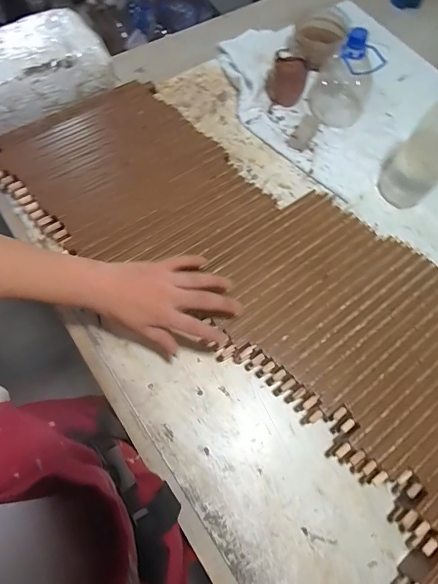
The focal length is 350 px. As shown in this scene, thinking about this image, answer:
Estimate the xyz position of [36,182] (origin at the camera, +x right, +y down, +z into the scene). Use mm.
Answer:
(-256, -154, 512)

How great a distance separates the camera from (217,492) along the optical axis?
0.408 metres

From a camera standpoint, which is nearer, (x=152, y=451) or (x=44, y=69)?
(x=152, y=451)

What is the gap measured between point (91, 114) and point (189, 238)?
0.872ft

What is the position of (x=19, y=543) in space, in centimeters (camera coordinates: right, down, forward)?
(-9.9, 12.6, 18.2)

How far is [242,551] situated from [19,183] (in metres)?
0.554

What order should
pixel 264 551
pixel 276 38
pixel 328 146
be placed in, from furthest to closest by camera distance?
pixel 276 38 → pixel 328 146 → pixel 264 551

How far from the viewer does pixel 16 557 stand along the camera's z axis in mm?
178

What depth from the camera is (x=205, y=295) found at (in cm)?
39.8

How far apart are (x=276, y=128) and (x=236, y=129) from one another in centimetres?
7.2

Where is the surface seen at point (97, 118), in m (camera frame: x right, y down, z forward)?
(-0.187, -0.267, 0.555)

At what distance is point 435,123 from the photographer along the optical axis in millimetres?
457

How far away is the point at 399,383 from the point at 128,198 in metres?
0.430

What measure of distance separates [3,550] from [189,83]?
721 mm

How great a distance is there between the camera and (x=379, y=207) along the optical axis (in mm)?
573

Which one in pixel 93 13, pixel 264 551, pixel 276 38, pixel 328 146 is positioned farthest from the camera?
pixel 93 13

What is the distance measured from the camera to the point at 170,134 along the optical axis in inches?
21.70

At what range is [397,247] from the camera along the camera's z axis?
0.488m

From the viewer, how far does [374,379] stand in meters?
0.416

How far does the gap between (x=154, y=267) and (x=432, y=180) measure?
0.428 meters

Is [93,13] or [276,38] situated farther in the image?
[93,13]

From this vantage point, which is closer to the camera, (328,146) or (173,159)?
(173,159)

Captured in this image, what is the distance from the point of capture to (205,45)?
0.717m
